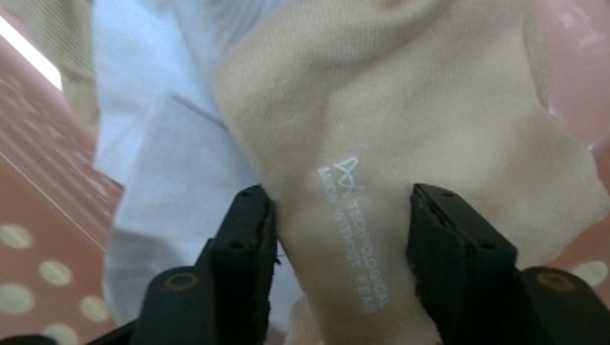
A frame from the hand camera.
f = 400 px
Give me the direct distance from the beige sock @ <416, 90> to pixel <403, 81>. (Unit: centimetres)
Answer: 0.4 centimetres
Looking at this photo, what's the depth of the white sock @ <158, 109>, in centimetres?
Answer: 10.4 centimetres
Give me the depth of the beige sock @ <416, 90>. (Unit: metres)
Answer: 0.097 metres
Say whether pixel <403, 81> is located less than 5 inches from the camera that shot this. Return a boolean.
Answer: True
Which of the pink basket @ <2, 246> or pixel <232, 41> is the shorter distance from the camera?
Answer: Pixel <232, 41>
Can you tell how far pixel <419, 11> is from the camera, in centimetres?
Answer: 8.7 centimetres
